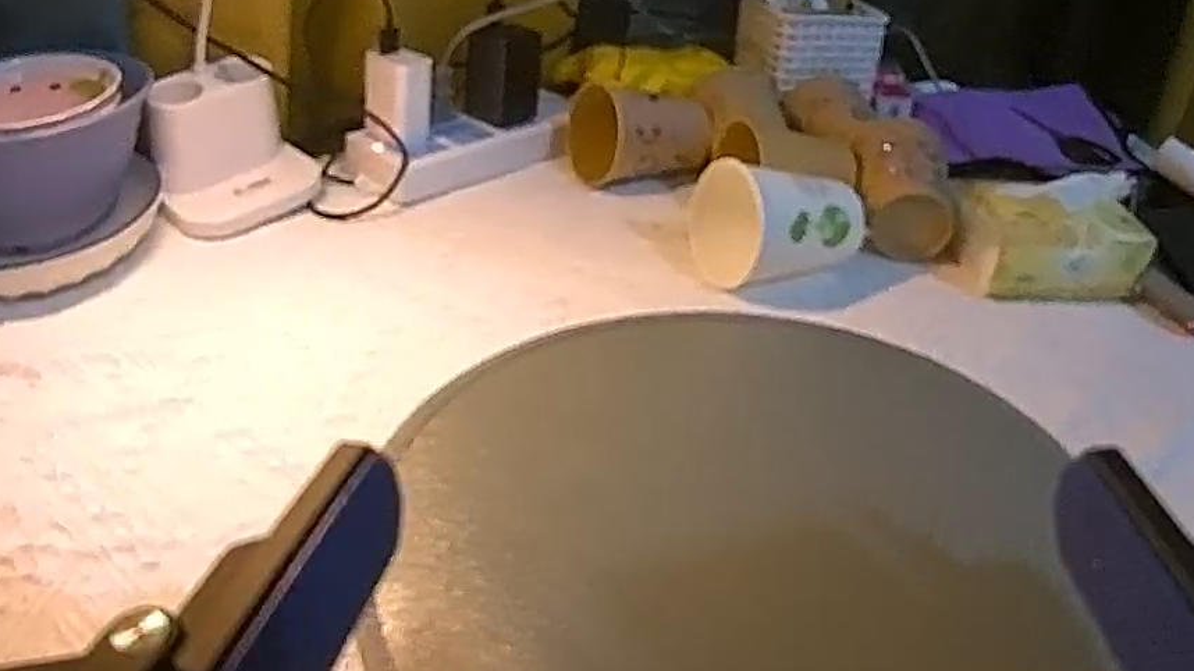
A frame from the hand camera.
Question: Is the white paper cup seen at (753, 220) too big across to fit between gripper fingers set to 4.9 inches?
A) No
B) Yes
Answer: A

Question: Say whether the white paper cup appears up or down from the grey disc in the image.
A) up
B) down
Answer: A

Question: From the camera's point of view, does the grey disc need to move closer or farther to get to the white paper cup?
A) farther
B) closer
Answer: A

